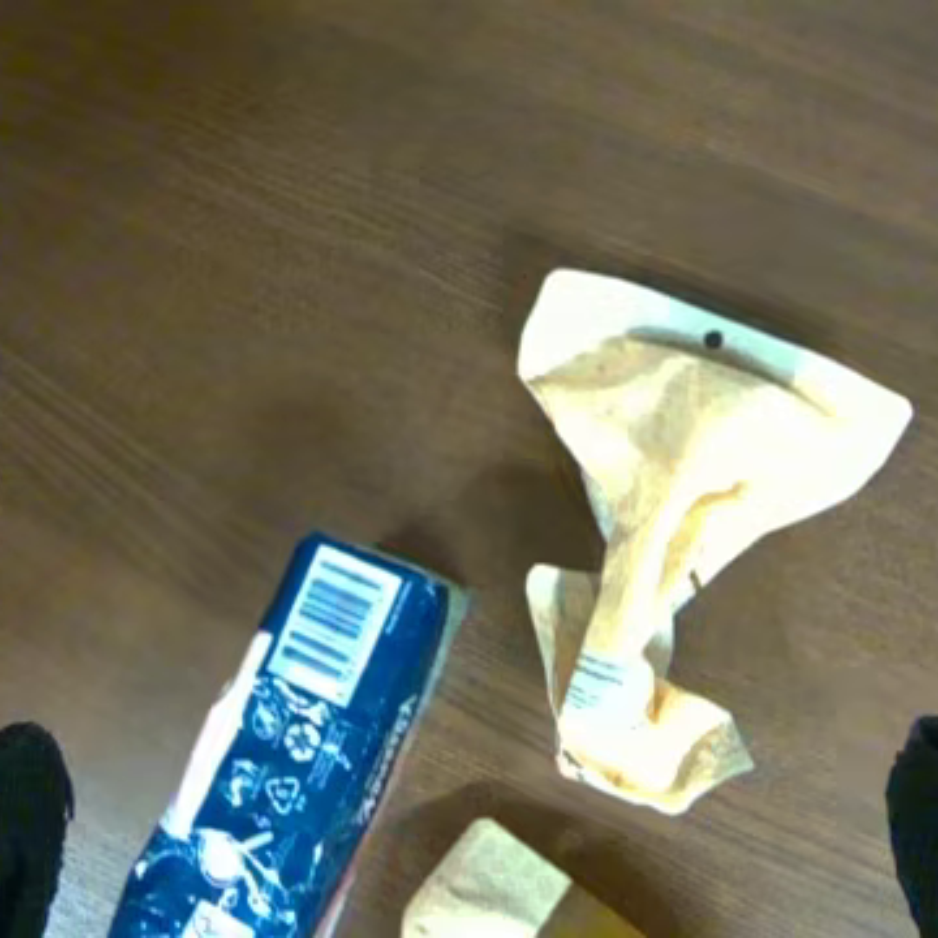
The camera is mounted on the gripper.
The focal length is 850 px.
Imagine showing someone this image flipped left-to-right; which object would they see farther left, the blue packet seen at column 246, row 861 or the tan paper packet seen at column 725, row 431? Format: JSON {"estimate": "the tan paper packet"}
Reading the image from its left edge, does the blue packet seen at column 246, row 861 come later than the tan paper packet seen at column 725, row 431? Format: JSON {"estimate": "no"}
